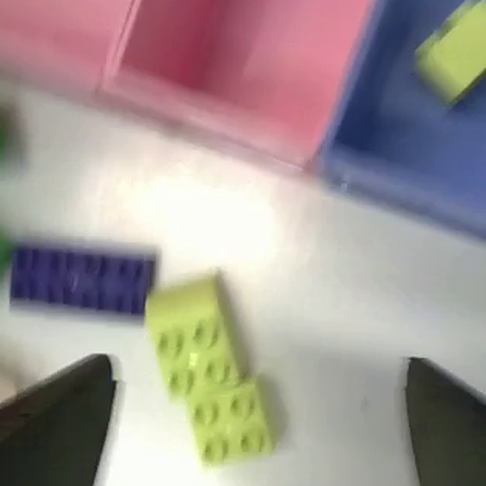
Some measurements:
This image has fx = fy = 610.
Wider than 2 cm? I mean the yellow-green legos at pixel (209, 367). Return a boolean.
true
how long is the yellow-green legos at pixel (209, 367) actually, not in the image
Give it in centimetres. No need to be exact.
8
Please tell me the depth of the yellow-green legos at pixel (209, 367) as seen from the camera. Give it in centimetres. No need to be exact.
25
